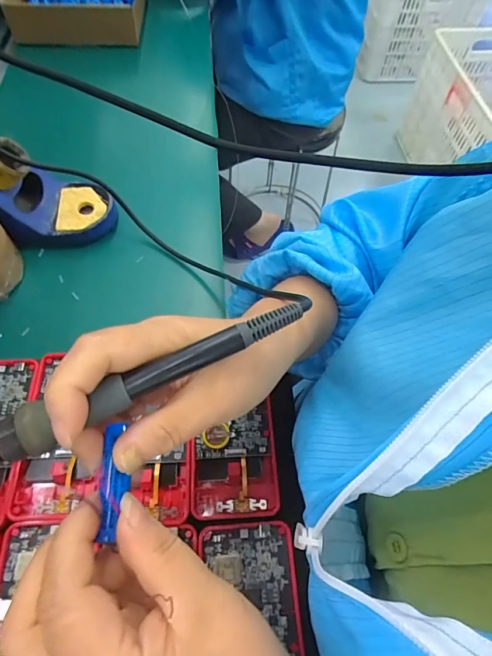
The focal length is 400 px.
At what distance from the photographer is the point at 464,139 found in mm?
1265

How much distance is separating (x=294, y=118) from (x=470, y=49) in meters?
1.104

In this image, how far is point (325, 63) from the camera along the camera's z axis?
0.787 meters

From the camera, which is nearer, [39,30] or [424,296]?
[424,296]

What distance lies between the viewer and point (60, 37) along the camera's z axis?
57.8 cm

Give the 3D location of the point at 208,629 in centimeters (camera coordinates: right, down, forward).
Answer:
(-1.4, 11.0, 15.2)

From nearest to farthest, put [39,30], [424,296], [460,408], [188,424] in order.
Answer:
[460,408]
[188,424]
[424,296]
[39,30]

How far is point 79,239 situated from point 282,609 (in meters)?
0.357

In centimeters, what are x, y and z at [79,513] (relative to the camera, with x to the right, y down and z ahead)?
(-6.7, 7.4, 16.4)

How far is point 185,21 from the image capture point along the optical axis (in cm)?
68.1

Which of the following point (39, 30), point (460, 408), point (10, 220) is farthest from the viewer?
point (39, 30)

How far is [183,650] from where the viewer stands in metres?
0.145

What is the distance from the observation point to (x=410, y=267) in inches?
8.83

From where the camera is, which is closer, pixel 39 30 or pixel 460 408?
pixel 460 408

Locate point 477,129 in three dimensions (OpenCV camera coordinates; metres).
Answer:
(0.710, -0.611, 1.193)

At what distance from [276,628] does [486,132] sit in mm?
1418

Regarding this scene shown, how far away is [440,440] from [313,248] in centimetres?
17.5

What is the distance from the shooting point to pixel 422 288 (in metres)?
0.217

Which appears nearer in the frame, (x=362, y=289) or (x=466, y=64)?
(x=362, y=289)

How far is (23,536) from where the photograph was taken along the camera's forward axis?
0.893 feet

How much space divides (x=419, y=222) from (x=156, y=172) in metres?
0.355

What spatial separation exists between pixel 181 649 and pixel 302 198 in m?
1.452

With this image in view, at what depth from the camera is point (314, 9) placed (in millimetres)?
713
